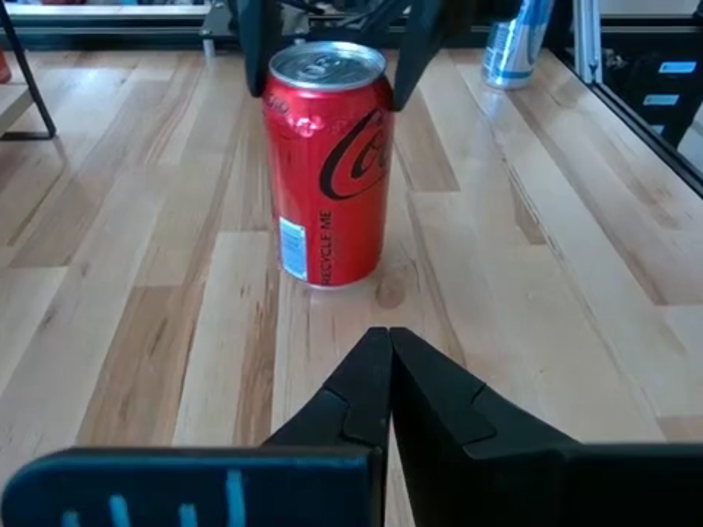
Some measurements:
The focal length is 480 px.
**Distance of the point at (x=204, y=201) from camera < 23 cm? (yes/no)**
no

**From the camera's point of view, is the point at (x=680, y=98) or the point at (x=35, y=305) farther away?**
the point at (x=680, y=98)

**dist the point at (x=204, y=201) to the point at (x=35, y=305)?**
roughly 12.8 cm

**Can you tell how far the point at (x=62, y=180) is from the camera?**
roughly 36.1 cm

**what is distance of the point at (x=494, y=305) to the camera**
roughly 27.7 cm

**Say the depth of the point at (x=574, y=41).**
roughly 56.5 cm

**The point at (x=590, y=202) is how far from the camera?**
roughly 35.5 cm

